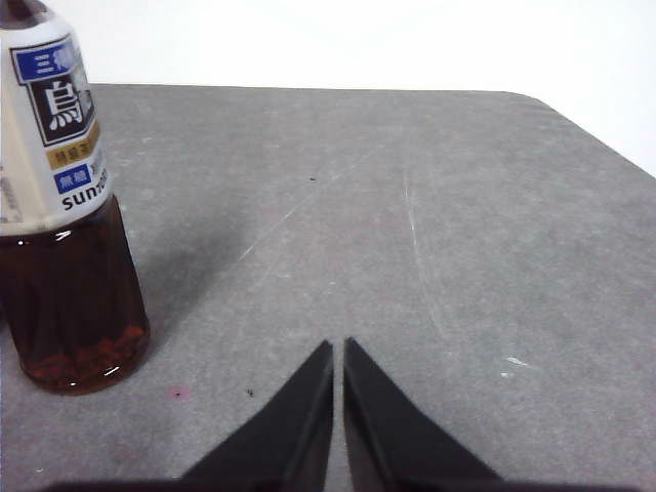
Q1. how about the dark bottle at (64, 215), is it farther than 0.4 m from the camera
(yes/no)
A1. no

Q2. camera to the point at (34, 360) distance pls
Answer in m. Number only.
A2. 0.209

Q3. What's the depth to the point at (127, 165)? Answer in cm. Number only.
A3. 44.2

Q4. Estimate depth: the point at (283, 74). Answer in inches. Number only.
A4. 26.1

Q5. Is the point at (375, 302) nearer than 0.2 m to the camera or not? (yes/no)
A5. no

